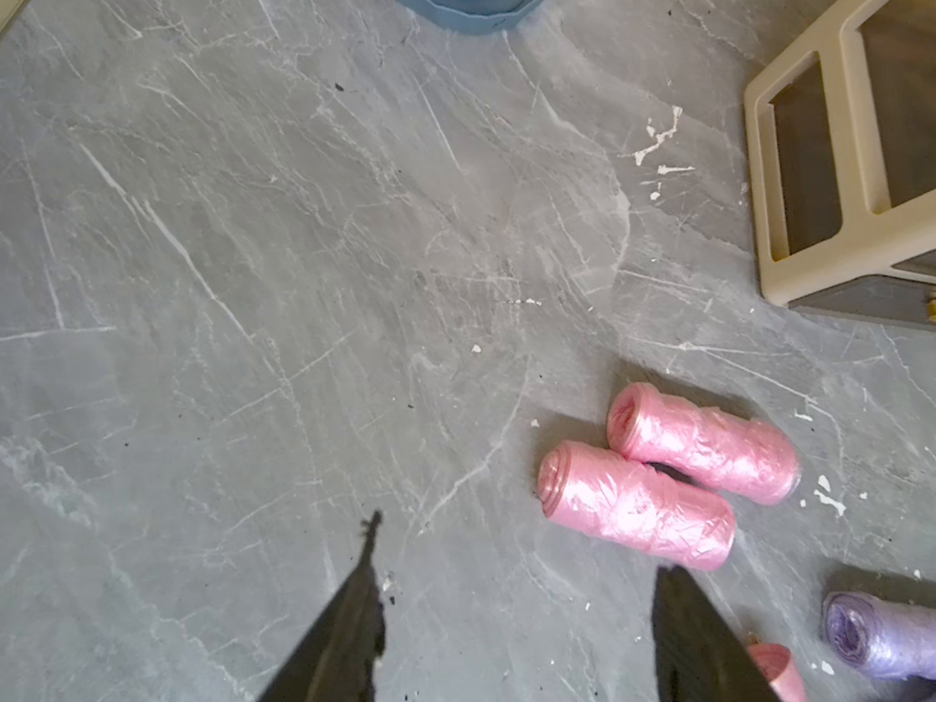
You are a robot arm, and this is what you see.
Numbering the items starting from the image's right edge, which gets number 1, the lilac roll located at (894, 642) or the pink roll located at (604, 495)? the lilac roll
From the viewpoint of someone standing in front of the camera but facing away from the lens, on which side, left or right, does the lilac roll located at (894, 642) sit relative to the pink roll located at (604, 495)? right
